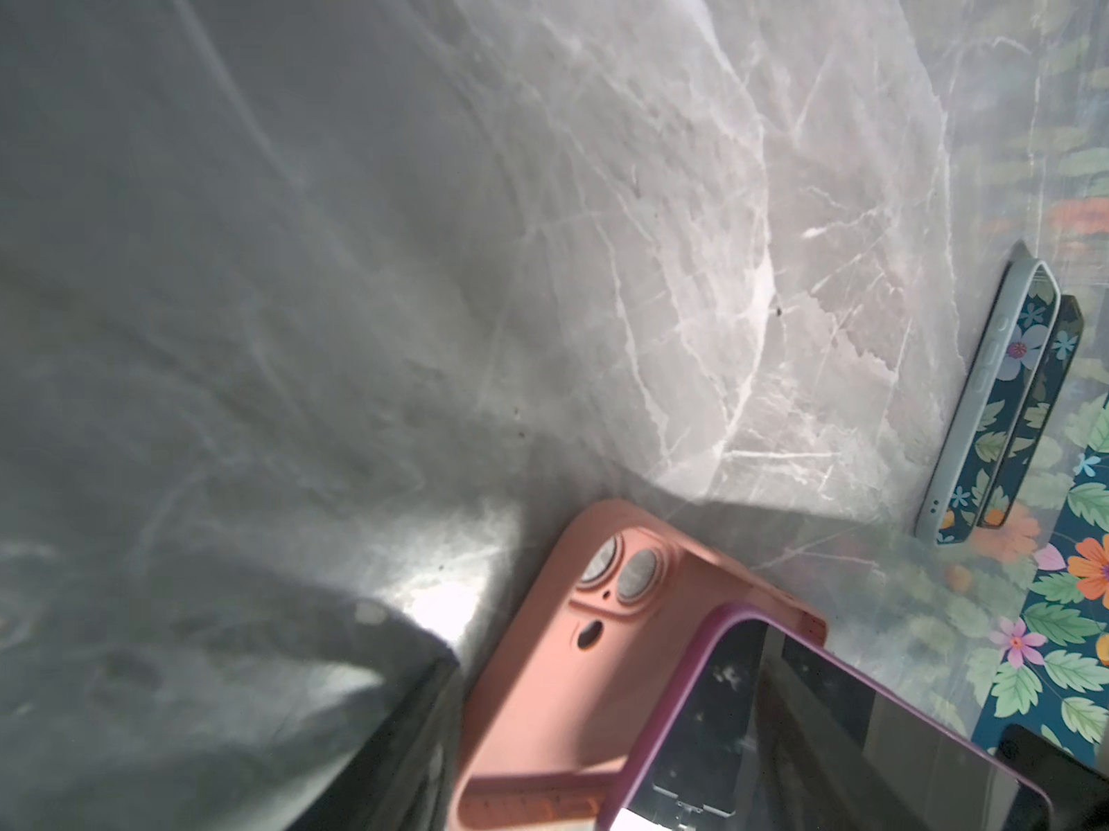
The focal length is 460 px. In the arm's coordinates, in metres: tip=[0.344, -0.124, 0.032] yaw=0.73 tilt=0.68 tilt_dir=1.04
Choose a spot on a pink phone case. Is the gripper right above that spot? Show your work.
Pink phone case: pixel (733, 613)
Where the gripper would land: (561, 637)
Offset right in the image: about 0.038 m
Offset up in the image: about -0.001 m
Image right, in the arm's axes = (cos(yaw), sin(yaw)) = (cos(0.73), sin(0.73)) = (0.745, 0.667)
Image up, in the arm's axes = (-sin(yaw), cos(yaw)) = (-0.667, 0.745)
Move = offset right * image right + offset up * image up = 0.038 * (0.745, 0.667) + (-0.001) * (-0.667, 0.745) = (0.029, 0.025) m
Goal = tip + move = (0.344, -0.124) + (0.029, 0.025) = (0.373, -0.099) m
Distance to move = sqrt(0.029^2 + 0.025^2) = 0.038 m
Lined up (within 0.02 m)? 0.038 >= 0.02, so no
